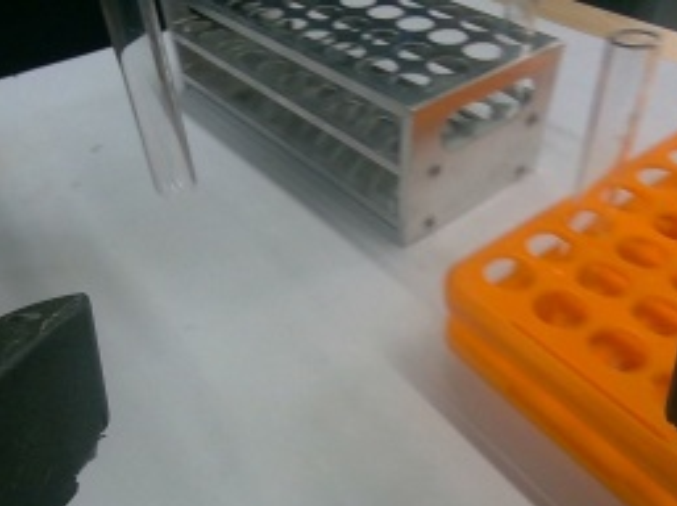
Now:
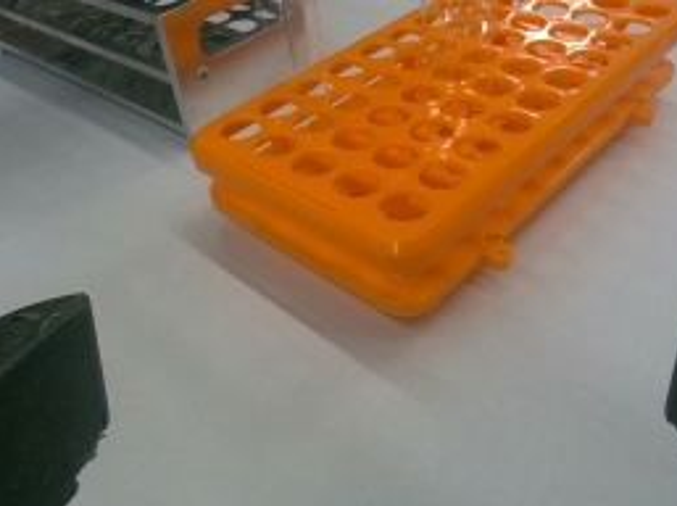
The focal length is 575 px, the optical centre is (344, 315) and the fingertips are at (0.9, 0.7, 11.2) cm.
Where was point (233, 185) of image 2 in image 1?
[481, 332]
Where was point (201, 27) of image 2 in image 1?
[445, 120]
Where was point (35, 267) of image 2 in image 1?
[230, 375]
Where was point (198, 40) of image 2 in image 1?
[440, 134]
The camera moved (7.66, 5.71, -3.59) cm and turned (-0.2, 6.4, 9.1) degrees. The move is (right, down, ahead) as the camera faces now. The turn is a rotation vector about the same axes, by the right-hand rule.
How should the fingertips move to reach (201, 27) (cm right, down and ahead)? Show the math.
In image 1: (445, 120)
Lens distortion: small
Without the rotation = (445, 120) rotated by (0.2, -6.4, -9.1) degrees = (348, 111)
Shift in x = 348 − 201 = 147 px
Pixels from centre = 348 − 344 = 4 px
Depth = (focal length × move right − pixels from centre × move ahead) ÷ shift = (575 × 7.66 − 4 × (-3.59)) ÷ 147 = (4404.5 − (-14.36)) ÷ 147 = 4418.86 ÷ 147 = 30.1 cm
Right of the camera ≈ -7.5 cm
Down from the camera ≈ -15.3 cm
Offset = (right, down, depth) − fingertips = (-7.5, -15.3, 30.1) − (0.9, 0.7, 11.2) = (-8.4, -16.0, 18.9) cm
Between the fingers? no
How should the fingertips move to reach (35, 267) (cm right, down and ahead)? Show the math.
In image 1: (230, 375)
Lens distortion: small
Without the rotation = (230, 375) rotated by (0.2, -6.4, -9.1) degrees = (173, 398)
Shift in x = 173 − 35 = 138 px
Pixels from centre = 173 − 344 = -171 px
Depth = (focal length × move right − pixels from centre × move ahead) ÷ shift = (575 × 7.66 − (-171) × (-3.59)) ÷ 138 = (4404.5 − 613.89) ÷ 138 = 3790.61 ÷ 138 = 27.5 cm
Right of the camera = (x − centre x) × depth ÷ focal length = (35 − 344) × 27.5 ÷ 575 = -14.8 cm
Down from the camera = (y − centre y) × depth ÷ focal length = (267 − 315) × 27.5 ÷ 575 = -2.3 cm
Offset = (right, down, depth) − fingertips = (-14.8, -2.3, 27.5) − (0.9, 0.7, 11.2) = (-15.7, -3.0, 16.3) cm
Between the fingers? no
